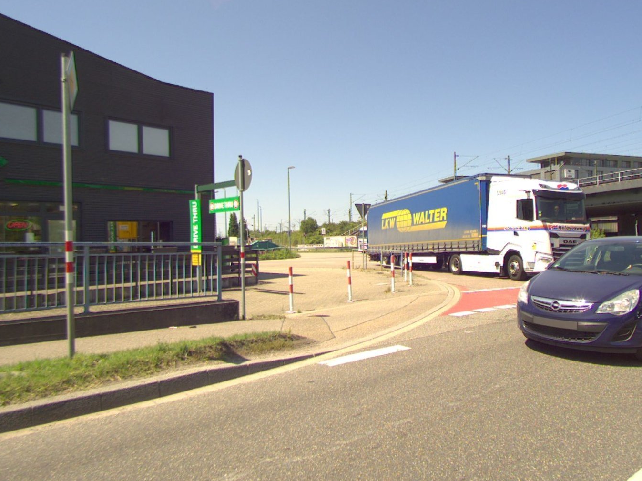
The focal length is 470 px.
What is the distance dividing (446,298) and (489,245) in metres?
8.47

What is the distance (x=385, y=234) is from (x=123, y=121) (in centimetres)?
1691

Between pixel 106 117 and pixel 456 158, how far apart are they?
6511 centimetres

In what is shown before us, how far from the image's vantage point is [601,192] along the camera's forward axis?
48.8 m

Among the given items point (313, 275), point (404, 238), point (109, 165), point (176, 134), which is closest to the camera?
point (109, 165)

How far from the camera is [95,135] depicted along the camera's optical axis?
1611cm

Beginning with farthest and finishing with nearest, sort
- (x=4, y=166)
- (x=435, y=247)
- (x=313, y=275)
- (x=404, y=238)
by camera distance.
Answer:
(x=404, y=238) → (x=435, y=247) → (x=313, y=275) → (x=4, y=166)

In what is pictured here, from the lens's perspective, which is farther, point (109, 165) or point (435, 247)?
point (435, 247)

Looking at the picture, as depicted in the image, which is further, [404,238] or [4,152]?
[404,238]

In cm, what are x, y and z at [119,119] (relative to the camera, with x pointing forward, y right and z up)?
(1678, -702, 408)

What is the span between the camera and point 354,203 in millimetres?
23553

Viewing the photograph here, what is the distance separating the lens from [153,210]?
17485 mm

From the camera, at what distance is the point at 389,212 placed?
28.6m

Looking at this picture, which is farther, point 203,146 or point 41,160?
point 203,146

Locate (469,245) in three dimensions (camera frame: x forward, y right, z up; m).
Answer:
(20.16, 6.43, -0.23)

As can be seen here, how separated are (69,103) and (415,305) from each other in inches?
298

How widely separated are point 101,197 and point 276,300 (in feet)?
25.2

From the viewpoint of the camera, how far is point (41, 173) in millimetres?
15014

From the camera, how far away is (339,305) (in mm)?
11353

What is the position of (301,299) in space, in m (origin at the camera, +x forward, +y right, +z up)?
(12.89, -0.50, -1.53)

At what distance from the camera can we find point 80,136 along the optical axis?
15.9 meters

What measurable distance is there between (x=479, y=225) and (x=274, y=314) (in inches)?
468

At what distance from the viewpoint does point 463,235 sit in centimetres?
2056
